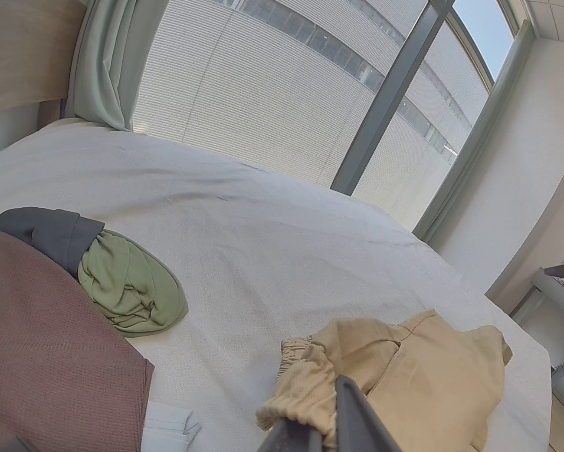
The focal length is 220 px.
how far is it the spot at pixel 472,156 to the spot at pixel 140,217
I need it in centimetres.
229
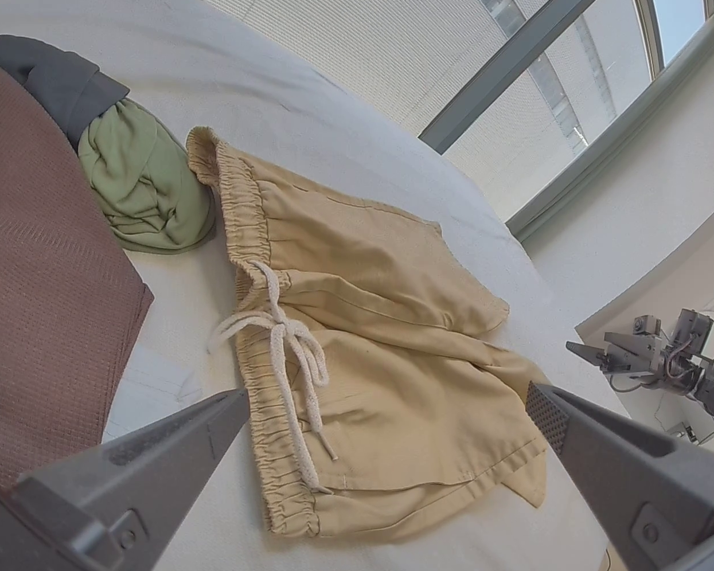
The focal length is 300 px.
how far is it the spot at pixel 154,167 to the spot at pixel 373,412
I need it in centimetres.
25
